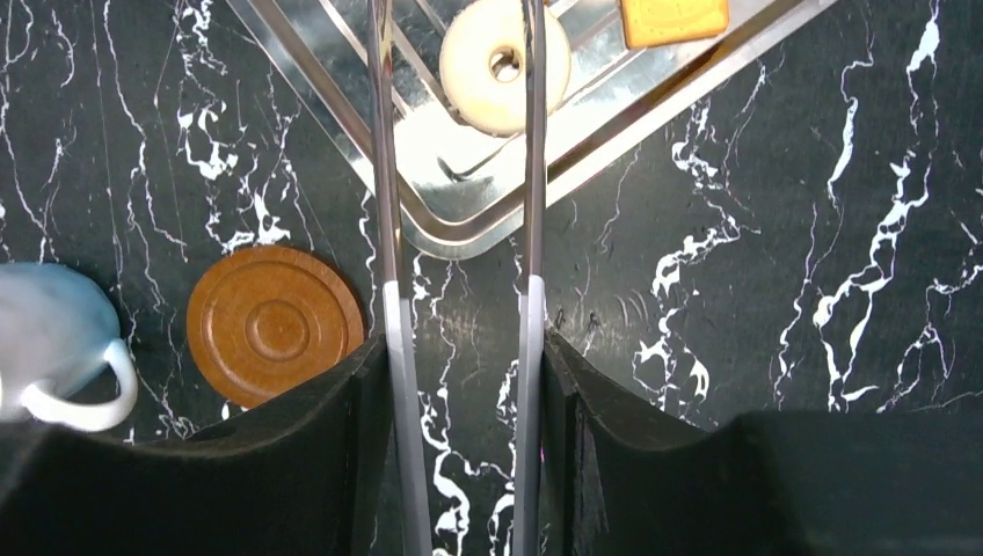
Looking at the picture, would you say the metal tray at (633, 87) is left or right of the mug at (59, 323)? right
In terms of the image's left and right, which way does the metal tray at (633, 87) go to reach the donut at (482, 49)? left
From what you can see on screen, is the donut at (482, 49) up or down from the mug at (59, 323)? up
